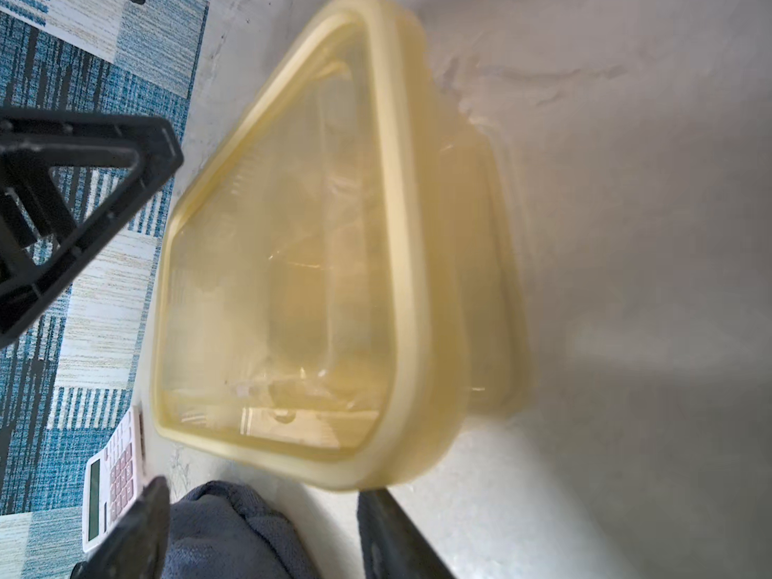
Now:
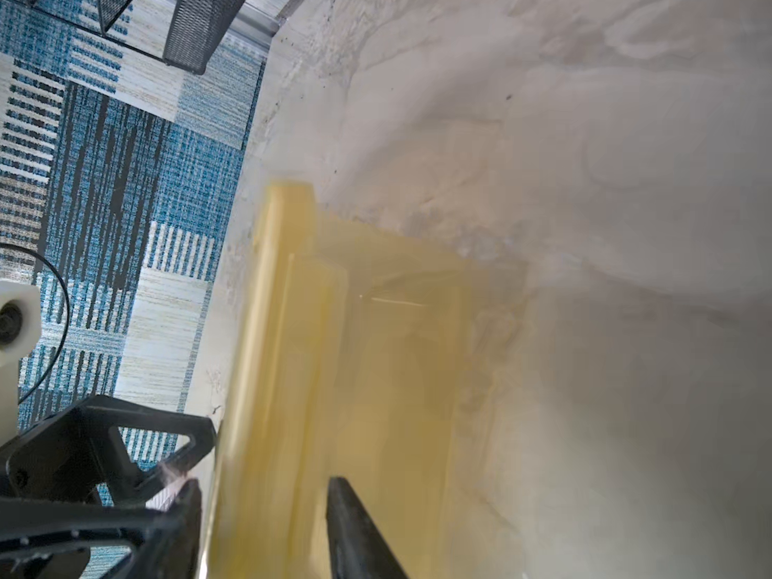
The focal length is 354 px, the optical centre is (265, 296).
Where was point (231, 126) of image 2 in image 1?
[176, 73]
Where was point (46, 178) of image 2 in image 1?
out of view
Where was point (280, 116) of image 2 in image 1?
[226, 48]
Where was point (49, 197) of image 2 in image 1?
out of view
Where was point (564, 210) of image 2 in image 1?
[491, 40]
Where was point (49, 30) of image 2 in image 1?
out of view
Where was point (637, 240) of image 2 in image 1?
[549, 43]
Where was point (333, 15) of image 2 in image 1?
out of view
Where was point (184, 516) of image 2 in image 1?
on the gripper
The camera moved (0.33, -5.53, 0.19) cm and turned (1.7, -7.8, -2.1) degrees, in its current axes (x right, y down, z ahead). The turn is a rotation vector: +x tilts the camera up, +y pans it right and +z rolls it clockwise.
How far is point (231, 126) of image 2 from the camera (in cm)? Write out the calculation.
In image 1: (176, 73)
Lens distortion: small, but non-square pixels can throw off triangulation
Estimated depth ≈ 56.5 cm
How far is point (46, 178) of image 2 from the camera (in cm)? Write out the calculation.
In image 1: out of view, so can't triangulate
Estimated depth ≈ 49.5 cm
